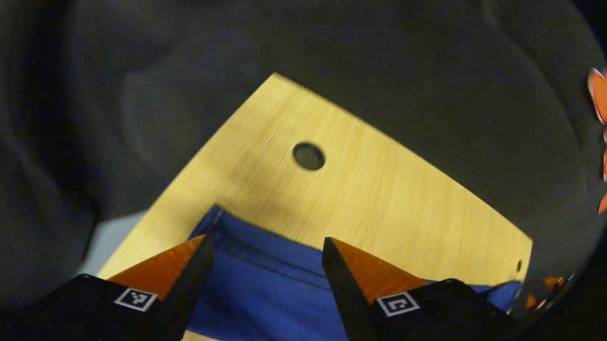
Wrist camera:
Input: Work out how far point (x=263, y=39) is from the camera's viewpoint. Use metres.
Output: ~0.373m.
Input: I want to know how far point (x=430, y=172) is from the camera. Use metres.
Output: ~0.537m.
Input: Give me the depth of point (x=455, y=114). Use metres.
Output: ~0.376m.
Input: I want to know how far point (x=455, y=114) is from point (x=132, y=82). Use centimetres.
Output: ~71.9cm.
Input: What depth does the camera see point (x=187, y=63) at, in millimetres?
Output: ~411mm.
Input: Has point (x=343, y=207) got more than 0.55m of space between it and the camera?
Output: Nope.
